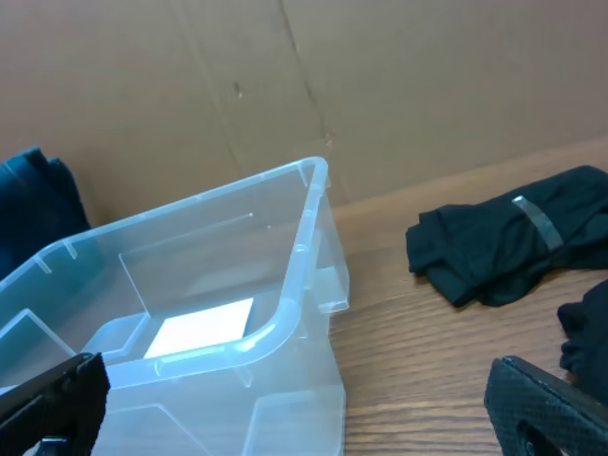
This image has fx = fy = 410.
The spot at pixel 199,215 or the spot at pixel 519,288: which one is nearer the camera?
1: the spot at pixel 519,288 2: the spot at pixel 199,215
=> 1
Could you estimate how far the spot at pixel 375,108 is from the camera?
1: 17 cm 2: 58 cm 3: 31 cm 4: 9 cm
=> 2
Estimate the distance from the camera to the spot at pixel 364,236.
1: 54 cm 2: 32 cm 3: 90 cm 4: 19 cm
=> 1
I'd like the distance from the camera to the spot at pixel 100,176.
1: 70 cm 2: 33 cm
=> 1
